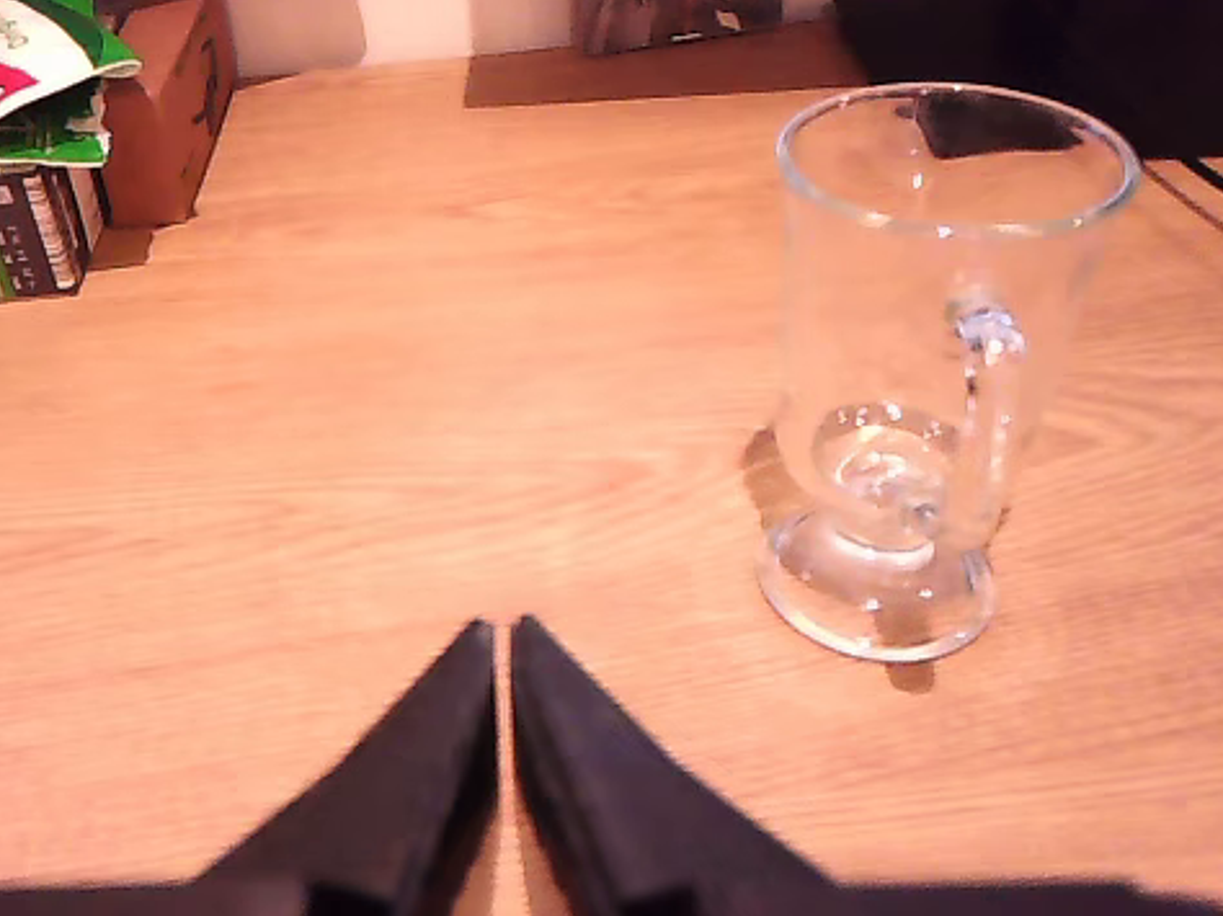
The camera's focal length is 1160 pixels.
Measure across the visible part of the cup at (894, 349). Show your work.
Real size ≈ 12.7 cm
Endpoints: (800, 630), (982, 89)
Size in pixels = √((982 - 800)² + (630 - 89)²) = 571 px
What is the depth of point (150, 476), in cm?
34.2
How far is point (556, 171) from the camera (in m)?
0.481
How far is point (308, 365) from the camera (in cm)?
38.2
